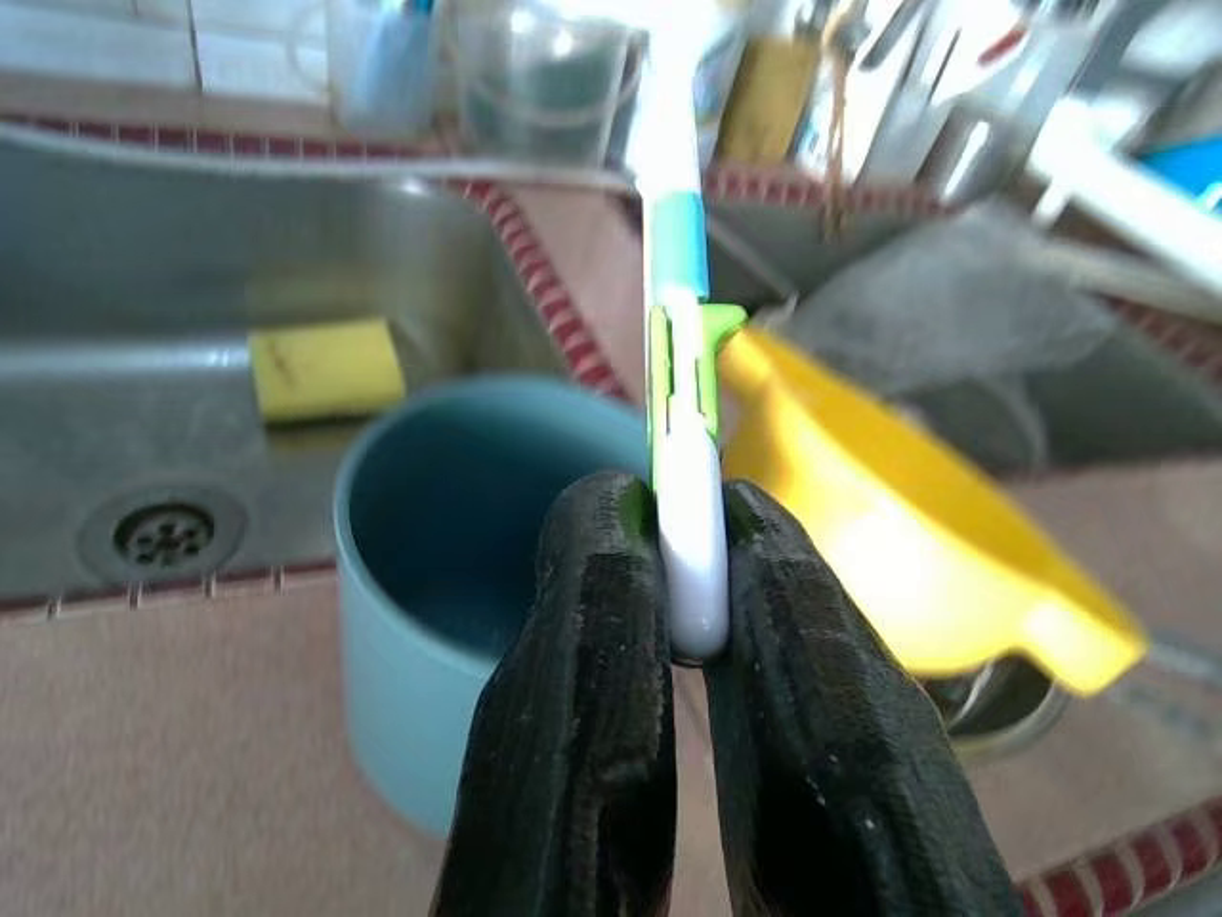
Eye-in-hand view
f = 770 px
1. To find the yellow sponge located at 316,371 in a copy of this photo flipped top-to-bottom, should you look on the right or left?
left
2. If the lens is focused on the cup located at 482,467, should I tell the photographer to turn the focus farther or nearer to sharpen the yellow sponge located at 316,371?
farther
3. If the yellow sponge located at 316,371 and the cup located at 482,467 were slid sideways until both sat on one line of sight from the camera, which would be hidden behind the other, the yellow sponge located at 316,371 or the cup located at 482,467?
the yellow sponge
